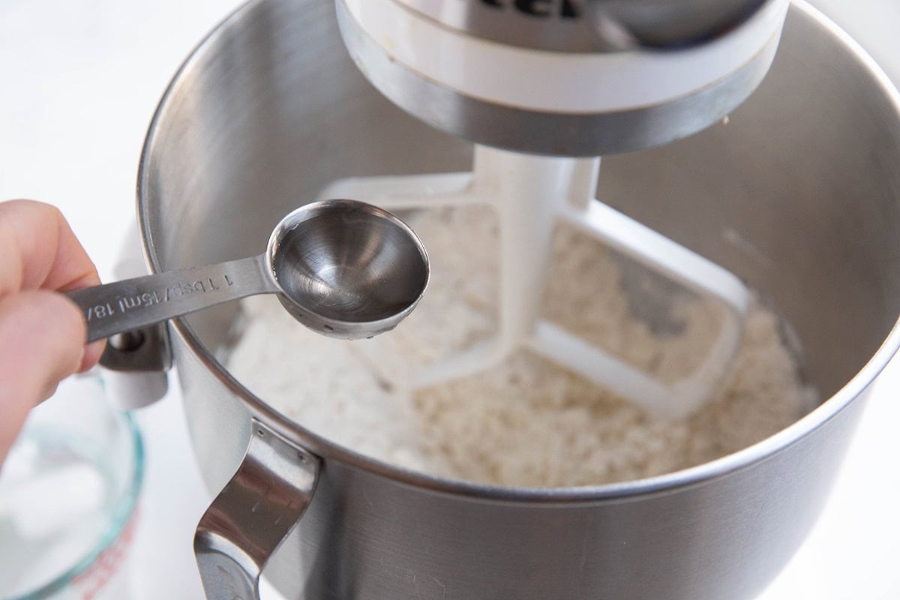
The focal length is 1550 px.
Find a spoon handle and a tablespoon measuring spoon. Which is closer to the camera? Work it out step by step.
Spoon handle: at (169, 294), depth ≈ 38.8 cm
Tablespoon measuring spoon: at (296, 267), depth ≈ 43.2 cm
Depths: 38.8 < 43.2
Answer: spoon handle
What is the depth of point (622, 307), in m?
0.612
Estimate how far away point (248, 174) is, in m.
0.530
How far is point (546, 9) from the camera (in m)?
0.352
